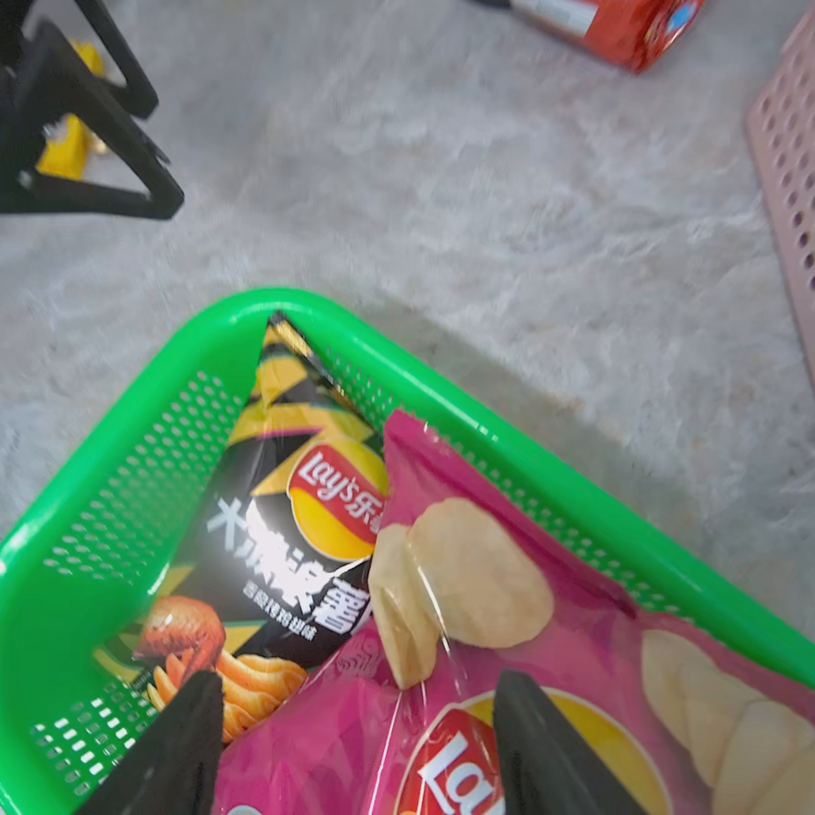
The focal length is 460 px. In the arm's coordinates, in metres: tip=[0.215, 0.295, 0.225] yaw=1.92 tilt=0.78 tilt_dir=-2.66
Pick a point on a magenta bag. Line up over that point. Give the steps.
Magenta bag: pixel (366, 748)
Spot straight below the gripper: (388, 644)
Offset right in the picture ≈ -0.007 m
Offset up in the picture ≈ -0.031 m
Picture right, in the arm's axes = (cos(yaw), sin(yaw)) = (cos(1.92), sin(1.92)) = (-0.342, 0.940)
Picture up, in the arm's axes = (-sin(yaw), cos(yaw)) = (-0.940, -0.342)
Move = offset right × picture right + offset up × picture up = -0.007 × (-0.342, 0.940) + (-0.031) × (-0.940, -0.342) = (0.032, 0.004) m
Goal = tip + move = (0.215, 0.295) + (0.032, 0.004) = (0.247, 0.299) m
Length of the move = √(0.032² + 0.004²) = 0.032 m
Lined up to begin with (within 0.02 m)? 0.032 ≥ 0.02, so no
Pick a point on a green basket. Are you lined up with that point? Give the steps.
Green basket: pixel (50, 721)
Spot straight below the gripper: (388, 644)
Offset right in the picture ≈ -0.180 m
Offset up in the picture ≈ -0.045 m
Picture right, in the arm's axes = (cos(yaw), sin(yaw)) = (cos(1.92), sin(1.92)) = (-0.342, 0.940)
Picture up, in the arm's axes = (-sin(yaw), cos(yaw)) = (-0.940, -0.342)
Move = offset right × picture right + offset up × picture up = -0.180 × (-0.342, 0.940) + (-0.045) × (-0.940, -0.342) = (0.104, -0.154) m
Goal = tip + move = (0.215, 0.295) + (0.104, -0.154) = (0.319, 0.141) m
Length of the move = √(0.104² + (-0.154)²) = 0.186 m
Lined up (within 0.02 m)? 0.186 ≥ 0.02, so no
